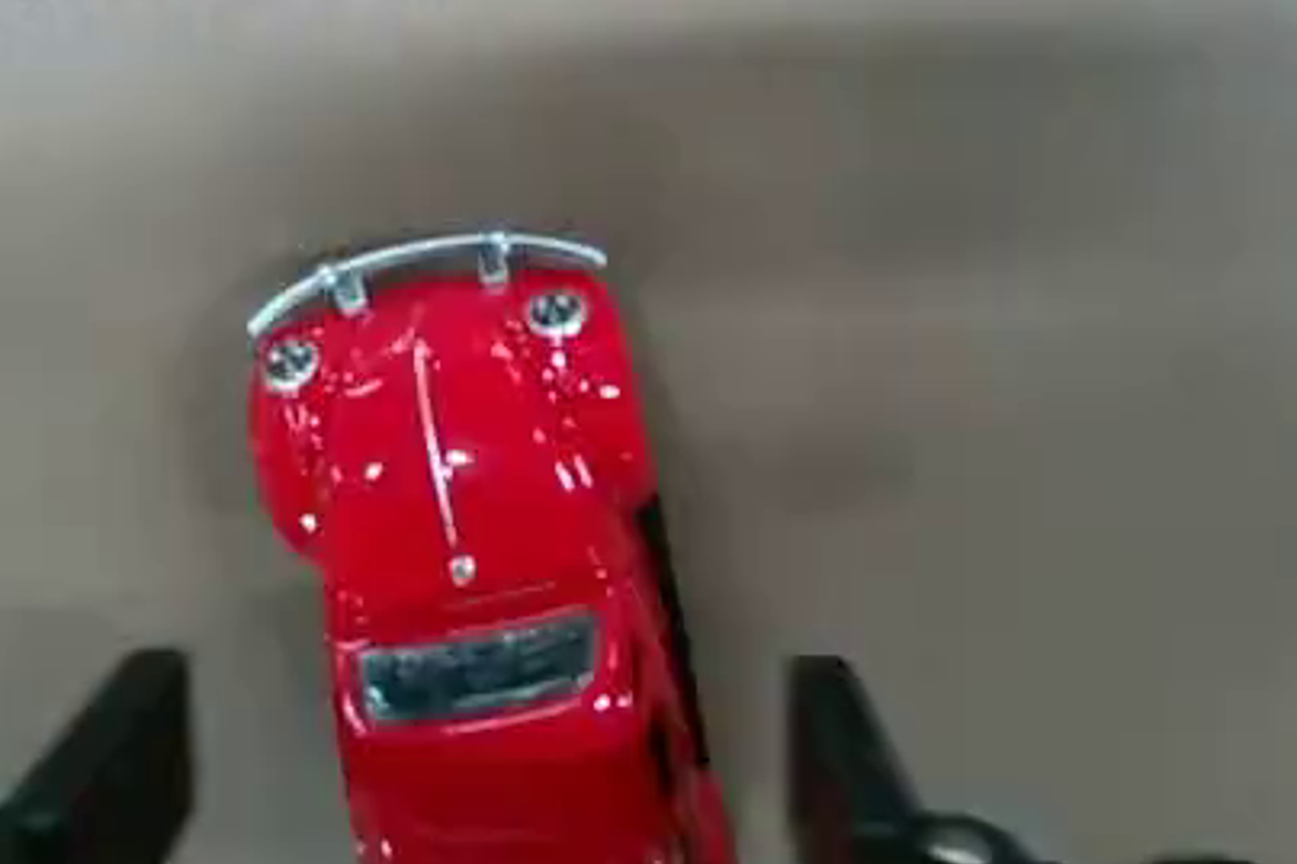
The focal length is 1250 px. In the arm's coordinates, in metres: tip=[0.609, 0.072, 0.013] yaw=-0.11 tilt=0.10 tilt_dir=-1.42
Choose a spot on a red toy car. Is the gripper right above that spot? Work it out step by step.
Red toy car: at (492, 688)
Where the gripper would land: (495, 691)
Error right in the picture ~ 0.000 m
Error up in the picture ~ 0.014 m
Picture right, in the arm's axes = (cos(yaw), sin(yaw)) = (cos(-0.11), sin(-0.11)) = (0.994, -0.110)
Picture up, in the arm's axes = (-sin(yaw), cos(yaw)) = (0.110, 0.994)
Move = error right * picture right + error up * picture up = 0.000 * (0.994, -0.110) + 0.014 * (0.110, 0.994) = (0.002, 0.014) m
Goal = tip + move = (0.609, 0.072) + (0.002, 0.014) = (0.611, 0.086) m
Distance to move = sqrt(0.002**2 + 0.014**2) = 0.014 m
Lined up (within 0.02 m)? 0.014 < 0.02, so yes
